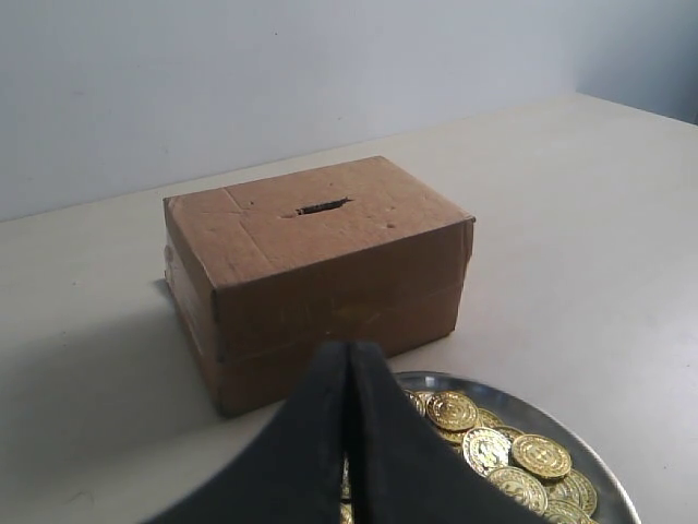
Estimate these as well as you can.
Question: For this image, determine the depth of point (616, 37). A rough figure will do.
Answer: Looks like 1.00 metres.

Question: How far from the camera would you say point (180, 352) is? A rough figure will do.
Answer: The depth is 0.41 metres.

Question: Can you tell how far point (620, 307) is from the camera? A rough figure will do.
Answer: 0.47 metres or so.

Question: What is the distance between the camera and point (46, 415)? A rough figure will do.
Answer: It's roughly 0.36 metres from the lens.

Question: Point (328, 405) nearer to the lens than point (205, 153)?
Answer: yes

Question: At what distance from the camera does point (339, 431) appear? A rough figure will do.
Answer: Approximately 0.08 metres.

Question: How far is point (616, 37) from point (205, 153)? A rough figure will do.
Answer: ~0.79 metres

